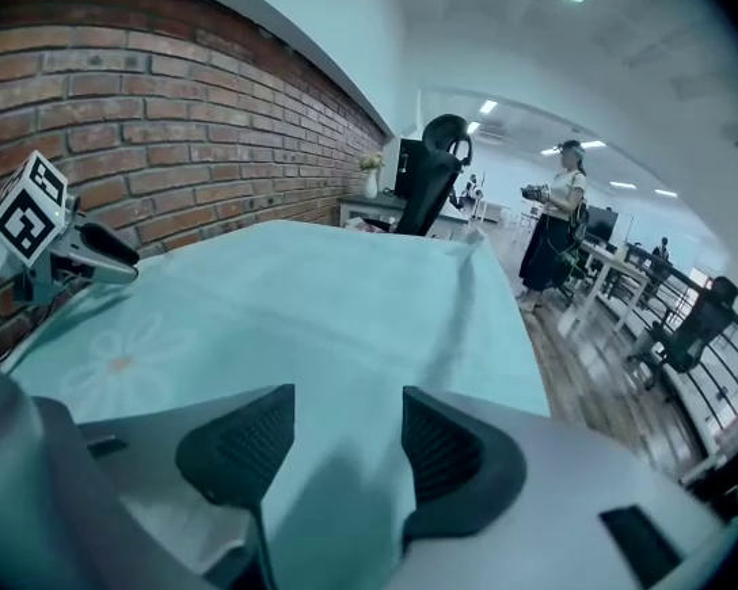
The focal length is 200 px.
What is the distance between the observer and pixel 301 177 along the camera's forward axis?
853 millimetres

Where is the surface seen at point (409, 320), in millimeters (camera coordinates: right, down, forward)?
(46, 30, 234)

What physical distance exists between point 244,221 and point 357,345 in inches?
26.30

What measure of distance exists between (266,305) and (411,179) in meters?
1.646

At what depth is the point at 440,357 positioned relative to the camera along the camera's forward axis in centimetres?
19.0

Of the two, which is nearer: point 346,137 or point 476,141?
point 346,137

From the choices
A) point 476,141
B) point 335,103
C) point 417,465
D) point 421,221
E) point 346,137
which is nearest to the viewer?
point 417,465

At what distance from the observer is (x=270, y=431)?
0.074 metres

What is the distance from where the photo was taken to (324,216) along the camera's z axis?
1194 mm

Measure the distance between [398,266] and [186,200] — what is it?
0.564 metres

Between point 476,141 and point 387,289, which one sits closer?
point 387,289

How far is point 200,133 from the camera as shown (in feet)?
1.120

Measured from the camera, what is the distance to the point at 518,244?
406.6 cm

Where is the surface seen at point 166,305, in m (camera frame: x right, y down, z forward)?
(-0.250, 0.016, 0.184)

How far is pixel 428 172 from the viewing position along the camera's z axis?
0.538m

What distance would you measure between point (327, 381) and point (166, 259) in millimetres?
399

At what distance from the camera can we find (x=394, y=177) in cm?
224.4

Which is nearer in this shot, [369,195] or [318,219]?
[318,219]

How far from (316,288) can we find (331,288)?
0.020 m

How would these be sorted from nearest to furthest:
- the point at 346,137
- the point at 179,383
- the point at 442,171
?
the point at 179,383 < the point at 442,171 < the point at 346,137

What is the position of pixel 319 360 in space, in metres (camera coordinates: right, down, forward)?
(-0.042, 0.057, 0.170)

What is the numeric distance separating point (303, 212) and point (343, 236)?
2.007 ft

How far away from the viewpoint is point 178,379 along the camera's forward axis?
0.398ft
